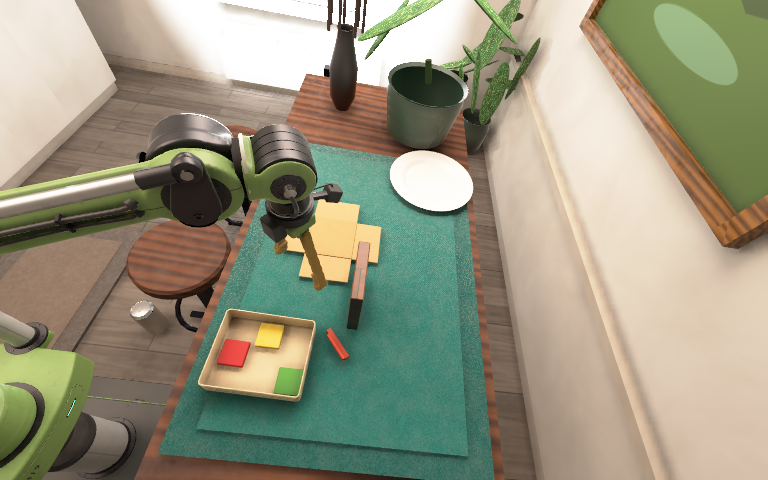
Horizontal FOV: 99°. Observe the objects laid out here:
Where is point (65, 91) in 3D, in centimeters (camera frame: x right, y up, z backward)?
(-225.0, 104.9, -234.1)

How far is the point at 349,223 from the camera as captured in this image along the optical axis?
42.11 inches

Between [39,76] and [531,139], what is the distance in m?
3.210

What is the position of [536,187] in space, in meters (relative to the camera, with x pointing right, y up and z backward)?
(0.910, 0.313, -1.978)

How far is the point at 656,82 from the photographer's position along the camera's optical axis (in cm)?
121.9

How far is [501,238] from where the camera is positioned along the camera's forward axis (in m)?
2.389

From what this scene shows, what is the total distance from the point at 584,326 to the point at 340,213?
1.138 meters

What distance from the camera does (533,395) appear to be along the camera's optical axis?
5.582 feet

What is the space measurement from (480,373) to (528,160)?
1.668m

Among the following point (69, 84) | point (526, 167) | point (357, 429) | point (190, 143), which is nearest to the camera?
point (190, 143)

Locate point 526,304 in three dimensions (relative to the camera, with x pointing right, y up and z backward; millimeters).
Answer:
(816, -369, -1898)

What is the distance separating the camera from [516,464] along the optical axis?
1.617 m

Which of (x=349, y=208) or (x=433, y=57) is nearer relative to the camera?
(x=349, y=208)

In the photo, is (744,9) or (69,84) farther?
(69,84)

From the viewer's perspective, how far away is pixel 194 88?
297.9 cm

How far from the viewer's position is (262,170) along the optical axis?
15.05 inches

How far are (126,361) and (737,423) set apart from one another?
7.593 feet

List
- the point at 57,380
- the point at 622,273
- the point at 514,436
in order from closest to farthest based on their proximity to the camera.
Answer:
the point at 57,380, the point at 622,273, the point at 514,436

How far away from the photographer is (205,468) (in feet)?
2.262

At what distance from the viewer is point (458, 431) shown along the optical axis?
77.7 centimetres

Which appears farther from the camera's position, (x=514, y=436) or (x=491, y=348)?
(x=491, y=348)

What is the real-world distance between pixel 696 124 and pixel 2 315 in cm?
200.1

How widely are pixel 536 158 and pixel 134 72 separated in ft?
11.409
